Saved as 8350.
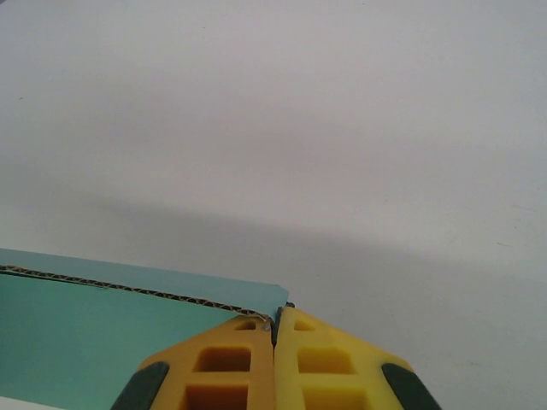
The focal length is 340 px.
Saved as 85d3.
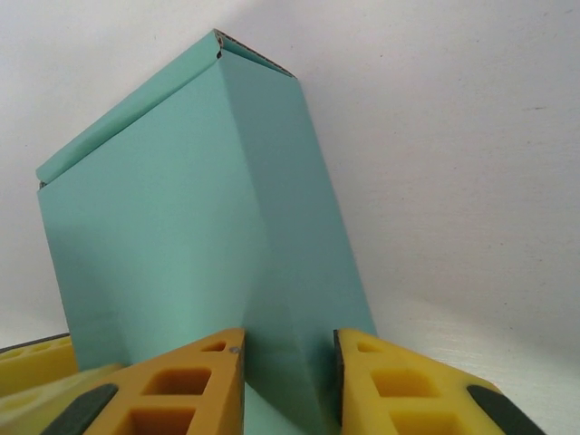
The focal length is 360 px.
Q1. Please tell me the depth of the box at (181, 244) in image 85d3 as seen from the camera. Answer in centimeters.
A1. Around 10.1 centimeters.

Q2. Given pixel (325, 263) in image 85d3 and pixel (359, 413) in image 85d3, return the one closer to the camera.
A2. Pixel (359, 413) in image 85d3.

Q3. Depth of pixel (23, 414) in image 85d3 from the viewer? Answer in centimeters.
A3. Around 9.4 centimeters.

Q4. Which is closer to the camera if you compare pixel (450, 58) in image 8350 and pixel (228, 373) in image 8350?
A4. Pixel (228, 373) in image 8350.

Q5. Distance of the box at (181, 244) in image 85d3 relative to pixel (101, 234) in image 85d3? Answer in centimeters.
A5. Around 4.1 centimeters.

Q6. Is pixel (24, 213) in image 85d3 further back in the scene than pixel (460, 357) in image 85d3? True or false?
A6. True.

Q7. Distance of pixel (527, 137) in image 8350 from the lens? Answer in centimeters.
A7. Around 25.8 centimeters.

